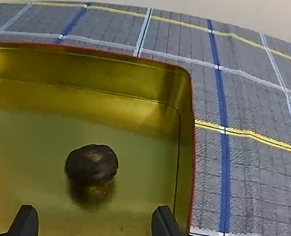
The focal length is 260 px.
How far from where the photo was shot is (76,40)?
32.9cm

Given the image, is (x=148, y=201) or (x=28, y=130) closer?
(x=148, y=201)

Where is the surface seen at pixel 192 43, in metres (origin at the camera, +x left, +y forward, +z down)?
(-0.069, 0.367, -0.107)

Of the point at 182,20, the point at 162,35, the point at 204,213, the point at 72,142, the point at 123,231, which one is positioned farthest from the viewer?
the point at 182,20

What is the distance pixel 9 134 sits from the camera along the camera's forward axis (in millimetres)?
209

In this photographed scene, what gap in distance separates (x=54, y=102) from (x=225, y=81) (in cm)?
20.1

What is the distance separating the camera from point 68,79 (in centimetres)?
25.2

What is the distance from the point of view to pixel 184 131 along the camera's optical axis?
21.0 cm

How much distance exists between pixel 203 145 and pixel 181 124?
0.029 m

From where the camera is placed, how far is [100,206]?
18.0 centimetres

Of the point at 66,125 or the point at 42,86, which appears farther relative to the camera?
the point at 42,86

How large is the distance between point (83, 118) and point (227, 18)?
0.465 meters

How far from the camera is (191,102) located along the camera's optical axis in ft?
0.647

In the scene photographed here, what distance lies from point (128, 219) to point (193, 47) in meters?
0.263

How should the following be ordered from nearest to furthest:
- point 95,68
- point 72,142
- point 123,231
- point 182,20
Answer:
1. point 123,231
2. point 72,142
3. point 95,68
4. point 182,20

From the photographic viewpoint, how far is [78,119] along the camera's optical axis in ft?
0.762

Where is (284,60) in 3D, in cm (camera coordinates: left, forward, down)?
(-24.1, 39.8, -10.0)

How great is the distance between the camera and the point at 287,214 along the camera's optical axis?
200 millimetres

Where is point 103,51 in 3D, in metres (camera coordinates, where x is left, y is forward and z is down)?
(0.036, 0.229, -0.059)

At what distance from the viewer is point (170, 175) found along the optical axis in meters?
0.209

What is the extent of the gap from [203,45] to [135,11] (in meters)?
0.130

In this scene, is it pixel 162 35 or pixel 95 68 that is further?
pixel 162 35

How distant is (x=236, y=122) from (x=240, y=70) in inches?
4.11
